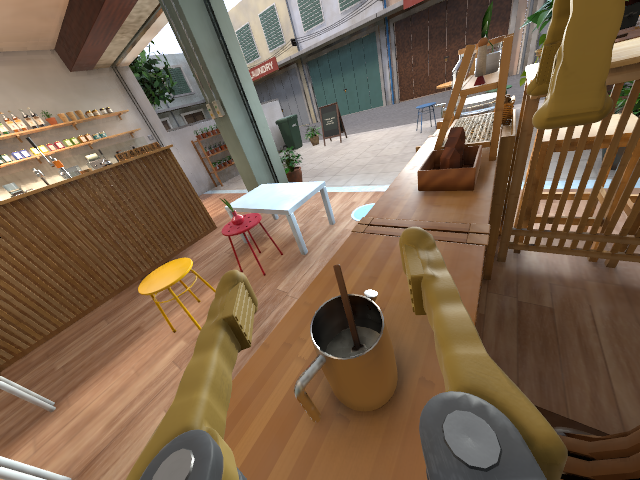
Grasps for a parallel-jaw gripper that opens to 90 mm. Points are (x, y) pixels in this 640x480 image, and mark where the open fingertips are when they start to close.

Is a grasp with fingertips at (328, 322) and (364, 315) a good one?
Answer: No

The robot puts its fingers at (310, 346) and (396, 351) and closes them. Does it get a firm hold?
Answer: Yes

